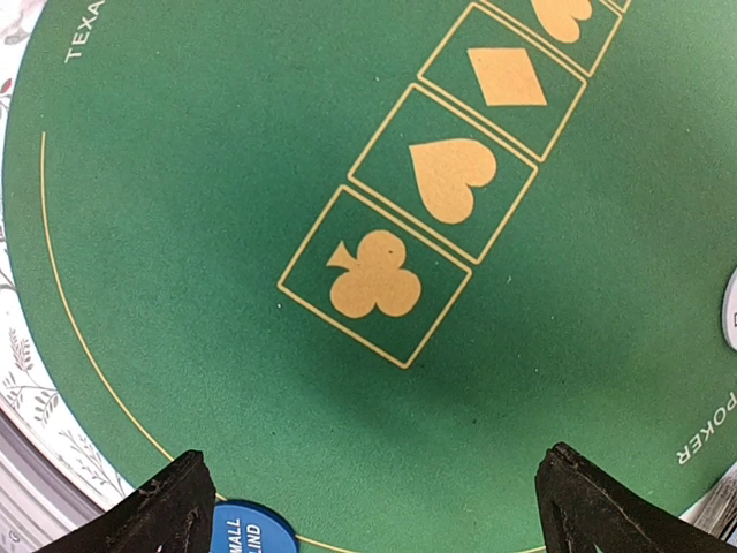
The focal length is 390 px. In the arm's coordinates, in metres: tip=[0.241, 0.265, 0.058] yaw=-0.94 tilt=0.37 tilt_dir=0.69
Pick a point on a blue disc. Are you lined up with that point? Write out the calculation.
Blue disc: at (247, 527)
Spot straight below the gripper: (377, 405)
Error right in the image ≈ -0.060 m
Error up in the image ≈ -0.063 m
Image right, in the arm's axes = (cos(yaw), sin(yaw)) = (cos(-0.94), sin(-0.94)) = (0.590, -0.808)
Image up, in the arm's axes = (-sin(yaw), cos(yaw)) = (0.808, 0.590)
Move = error right · image right + error up · image up = -0.060 · (0.590, -0.808) + (-0.063) · (0.808, 0.590) = (-0.086, 0.011) m
New position = tip + move = (0.241, 0.265) + (-0.086, 0.011) = (0.155, 0.276) m
Length of the move = √((-0.086)² + 0.011²) = 0.087 m
Lined up (within 0.02 m)? 0.087 ≥ 0.02, so no
